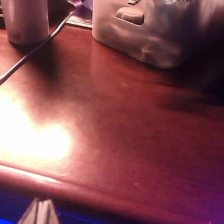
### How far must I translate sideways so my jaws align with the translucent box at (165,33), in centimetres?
Probably 12.0 centimetres right.

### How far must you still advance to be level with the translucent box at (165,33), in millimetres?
265 millimetres or so.

